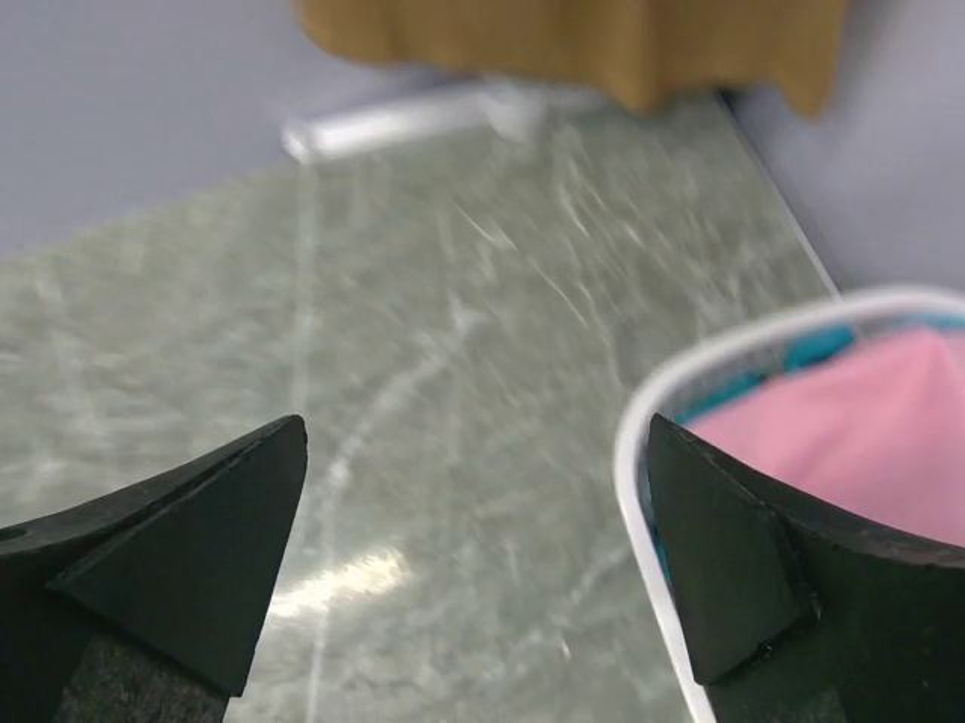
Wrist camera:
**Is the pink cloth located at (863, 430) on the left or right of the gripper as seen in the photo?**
Right, that's it.

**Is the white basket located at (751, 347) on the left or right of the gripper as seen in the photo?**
Right, that's it.

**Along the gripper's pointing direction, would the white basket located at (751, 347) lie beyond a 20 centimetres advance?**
No.

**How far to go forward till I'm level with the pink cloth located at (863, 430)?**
Still 2.8 inches.

